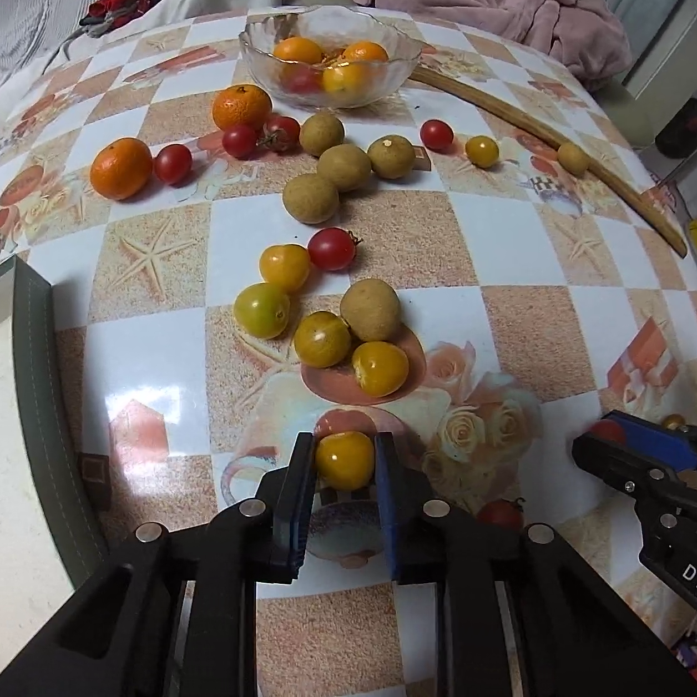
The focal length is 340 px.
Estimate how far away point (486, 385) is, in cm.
14.7
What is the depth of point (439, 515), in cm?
7.3
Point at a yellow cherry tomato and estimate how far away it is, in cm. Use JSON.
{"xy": [345, 466], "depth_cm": 10.7}
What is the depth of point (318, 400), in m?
0.137
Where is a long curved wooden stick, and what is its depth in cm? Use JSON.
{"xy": [536, 125], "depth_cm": 21.0}
